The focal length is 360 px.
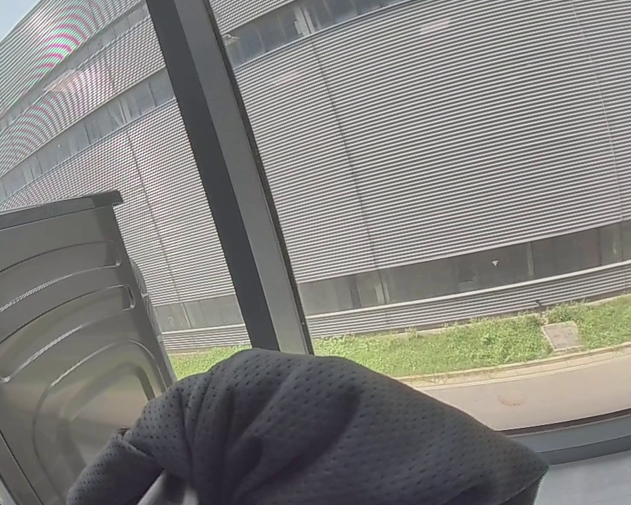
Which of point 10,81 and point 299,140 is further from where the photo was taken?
point 10,81

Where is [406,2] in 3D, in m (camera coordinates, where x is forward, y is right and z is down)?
(0.619, 0.194, -0.464)

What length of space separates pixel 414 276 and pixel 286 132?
1.299 feet

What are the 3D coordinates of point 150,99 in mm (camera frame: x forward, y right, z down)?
(789, -388, -382)

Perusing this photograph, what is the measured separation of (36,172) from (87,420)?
921mm

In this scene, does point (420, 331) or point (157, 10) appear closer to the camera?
point (157, 10)

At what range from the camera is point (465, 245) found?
725mm

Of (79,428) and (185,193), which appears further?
(185,193)

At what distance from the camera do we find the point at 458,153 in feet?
2.238

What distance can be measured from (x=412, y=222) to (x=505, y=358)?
0.359 meters

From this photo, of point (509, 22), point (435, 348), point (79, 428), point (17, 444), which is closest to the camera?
point (17, 444)

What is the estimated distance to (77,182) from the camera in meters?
0.902

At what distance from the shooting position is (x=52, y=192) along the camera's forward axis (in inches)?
37.01

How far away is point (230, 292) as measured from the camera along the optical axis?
0.854 m

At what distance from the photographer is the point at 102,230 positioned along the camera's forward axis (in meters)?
0.554

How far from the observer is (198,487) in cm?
6.6

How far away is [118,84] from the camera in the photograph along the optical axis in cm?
80.1

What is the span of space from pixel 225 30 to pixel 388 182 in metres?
0.471

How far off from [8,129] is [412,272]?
134.5 cm

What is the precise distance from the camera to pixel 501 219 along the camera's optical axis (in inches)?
27.49

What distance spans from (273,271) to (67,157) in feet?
2.383

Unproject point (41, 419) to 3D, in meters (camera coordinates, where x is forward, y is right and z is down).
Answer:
(0.368, -0.356, 0.231)

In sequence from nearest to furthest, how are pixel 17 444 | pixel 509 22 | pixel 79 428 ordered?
1. pixel 17 444
2. pixel 79 428
3. pixel 509 22
